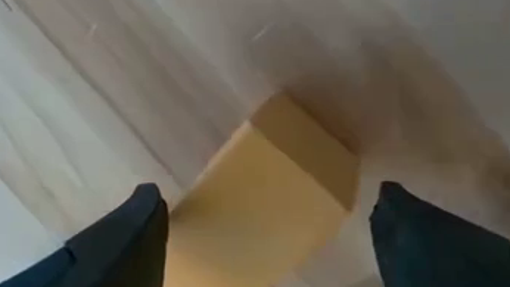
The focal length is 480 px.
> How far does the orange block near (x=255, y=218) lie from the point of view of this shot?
0.11 metres
